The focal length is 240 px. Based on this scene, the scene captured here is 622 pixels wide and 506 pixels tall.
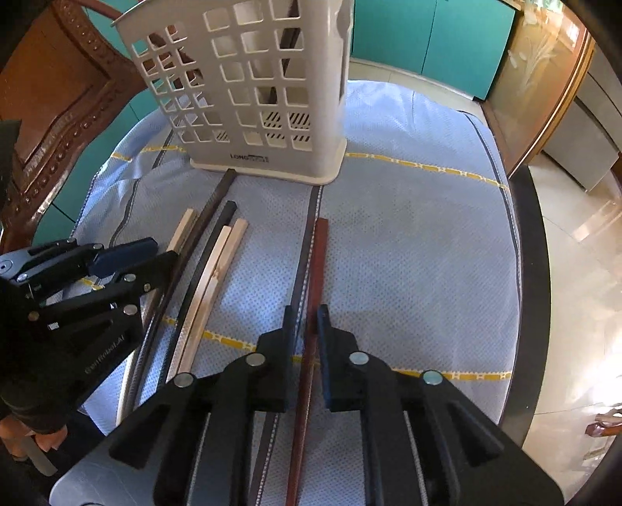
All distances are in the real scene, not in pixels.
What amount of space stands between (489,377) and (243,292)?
16.8cm

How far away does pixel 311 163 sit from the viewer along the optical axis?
0.510ft

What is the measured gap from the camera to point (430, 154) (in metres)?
0.177

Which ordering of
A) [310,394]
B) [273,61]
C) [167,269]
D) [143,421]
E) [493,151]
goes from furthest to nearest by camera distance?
[493,151] → [167,269] → [310,394] → [273,61] → [143,421]

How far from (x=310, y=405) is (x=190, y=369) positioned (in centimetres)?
7.4

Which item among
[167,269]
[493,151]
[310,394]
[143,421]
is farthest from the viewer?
[493,151]

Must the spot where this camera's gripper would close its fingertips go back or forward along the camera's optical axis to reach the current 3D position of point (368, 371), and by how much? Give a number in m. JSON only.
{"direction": "back", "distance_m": 0.066}

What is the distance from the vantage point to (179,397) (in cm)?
5.0

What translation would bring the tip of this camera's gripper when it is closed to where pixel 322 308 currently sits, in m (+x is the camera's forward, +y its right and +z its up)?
(-0.008, 0.006, 0.008)

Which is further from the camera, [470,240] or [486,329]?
[470,240]

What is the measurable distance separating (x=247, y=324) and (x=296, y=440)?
0.241 ft

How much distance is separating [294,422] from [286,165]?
0.544ft

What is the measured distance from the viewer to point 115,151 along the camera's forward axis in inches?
7.09

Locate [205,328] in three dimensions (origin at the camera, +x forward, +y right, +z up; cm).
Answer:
(13.2, -6.3, -4.6)

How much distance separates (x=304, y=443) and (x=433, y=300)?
112 mm

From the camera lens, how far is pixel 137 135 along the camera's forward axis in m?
0.194

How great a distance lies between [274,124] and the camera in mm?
133

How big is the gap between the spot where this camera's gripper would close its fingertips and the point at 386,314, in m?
0.043

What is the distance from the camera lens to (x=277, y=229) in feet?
0.513

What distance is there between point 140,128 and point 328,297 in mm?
268

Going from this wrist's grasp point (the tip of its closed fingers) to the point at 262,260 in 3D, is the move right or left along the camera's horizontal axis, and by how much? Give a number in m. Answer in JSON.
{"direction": "left", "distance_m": 0.030}

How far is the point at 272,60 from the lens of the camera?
0.290 ft

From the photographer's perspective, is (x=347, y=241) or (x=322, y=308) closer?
(x=322, y=308)

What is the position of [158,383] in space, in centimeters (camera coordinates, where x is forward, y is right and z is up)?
(11.5, -9.7, -8.5)

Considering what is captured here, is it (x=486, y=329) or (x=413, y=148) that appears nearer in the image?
(x=486, y=329)

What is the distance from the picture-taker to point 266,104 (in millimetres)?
118

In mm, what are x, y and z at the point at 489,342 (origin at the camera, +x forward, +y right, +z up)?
(113, 117, -58)
